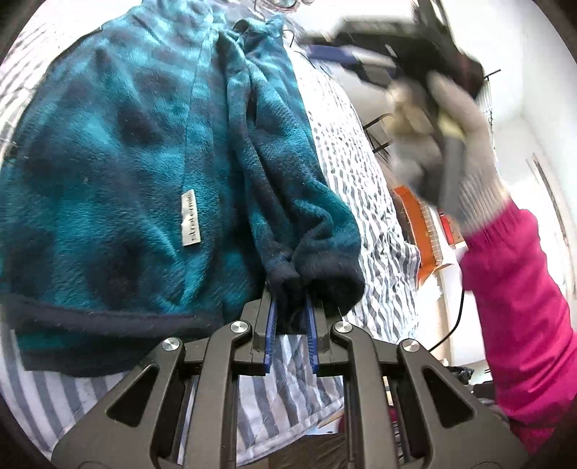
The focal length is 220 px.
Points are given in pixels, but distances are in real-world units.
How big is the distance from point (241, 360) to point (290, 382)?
0.381 ft

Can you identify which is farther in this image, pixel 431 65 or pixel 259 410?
pixel 259 410

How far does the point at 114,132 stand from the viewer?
0.313 ft

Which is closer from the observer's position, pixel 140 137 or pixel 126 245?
pixel 126 245

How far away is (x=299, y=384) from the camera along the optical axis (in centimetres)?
15.6

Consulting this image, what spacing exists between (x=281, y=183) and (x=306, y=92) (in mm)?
380

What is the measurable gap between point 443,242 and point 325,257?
194.8 cm

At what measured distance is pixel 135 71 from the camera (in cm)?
11.2

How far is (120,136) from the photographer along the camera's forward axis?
99mm

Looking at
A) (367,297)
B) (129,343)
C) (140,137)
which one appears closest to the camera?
(129,343)

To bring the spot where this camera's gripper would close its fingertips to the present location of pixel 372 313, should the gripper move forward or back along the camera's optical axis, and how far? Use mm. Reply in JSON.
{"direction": "forward", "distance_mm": 143}

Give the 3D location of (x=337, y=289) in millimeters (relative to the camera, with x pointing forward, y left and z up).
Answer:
(102, -23, -28)

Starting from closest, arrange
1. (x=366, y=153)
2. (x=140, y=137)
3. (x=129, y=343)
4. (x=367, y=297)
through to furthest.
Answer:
(x=129, y=343), (x=140, y=137), (x=367, y=297), (x=366, y=153)

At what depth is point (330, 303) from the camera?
9.8cm

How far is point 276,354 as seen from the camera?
0.155 metres

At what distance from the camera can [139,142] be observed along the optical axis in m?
0.109

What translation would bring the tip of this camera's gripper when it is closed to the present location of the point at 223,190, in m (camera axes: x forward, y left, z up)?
(0.012, 0.043, 0.061)

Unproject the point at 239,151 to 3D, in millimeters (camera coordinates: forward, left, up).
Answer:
(148, 34, 55)

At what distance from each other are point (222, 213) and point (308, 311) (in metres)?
0.080

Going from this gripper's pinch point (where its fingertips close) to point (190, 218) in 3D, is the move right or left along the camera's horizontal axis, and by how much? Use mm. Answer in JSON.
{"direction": "left", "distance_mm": 54}

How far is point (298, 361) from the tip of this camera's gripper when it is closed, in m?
0.085

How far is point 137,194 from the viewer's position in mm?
101

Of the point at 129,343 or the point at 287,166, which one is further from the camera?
the point at 287,166

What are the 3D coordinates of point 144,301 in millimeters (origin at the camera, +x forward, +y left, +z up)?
(89, 71, -35)

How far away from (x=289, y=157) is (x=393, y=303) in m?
0.313

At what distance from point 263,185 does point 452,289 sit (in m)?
3.145

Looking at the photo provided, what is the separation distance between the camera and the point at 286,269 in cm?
10.6
